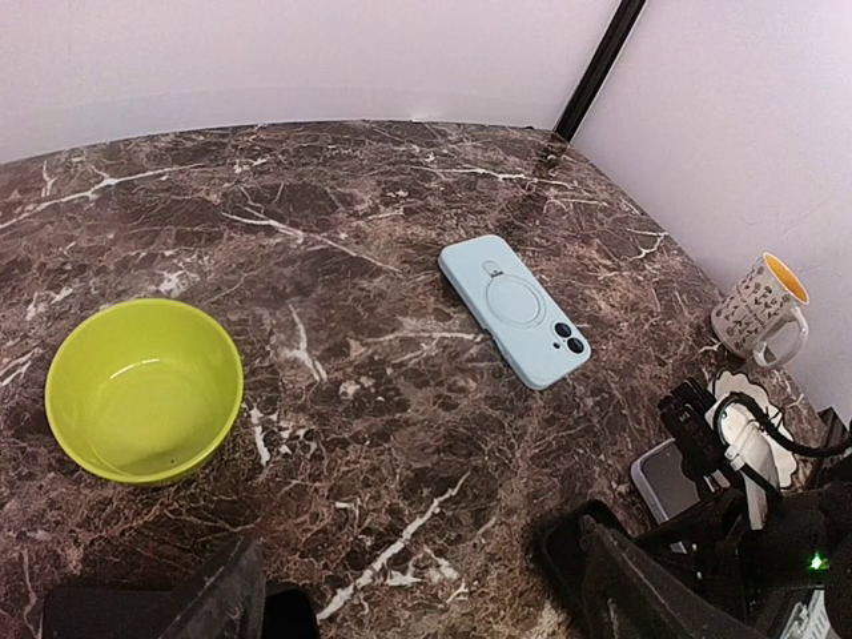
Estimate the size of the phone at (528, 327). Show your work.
Actual size ≈ 14.9 cm
Opposite edges: (462, 242), (565, 375)
Size in pixels = √((565 - 462)² + (375 - 242)²) = 168 px
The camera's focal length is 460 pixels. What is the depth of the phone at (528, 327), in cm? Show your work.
Depth = focal length × actual size / size in pixels = 460 × 14.9 / 168 = 40.8 cm
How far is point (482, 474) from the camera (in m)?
0.294
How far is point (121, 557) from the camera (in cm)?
18.9
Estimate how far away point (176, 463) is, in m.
0.225
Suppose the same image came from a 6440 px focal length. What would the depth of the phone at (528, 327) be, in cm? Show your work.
Depth = focal length × actual size / size in pixels = 6440 × 14.9 / 168 = 571.2 cm
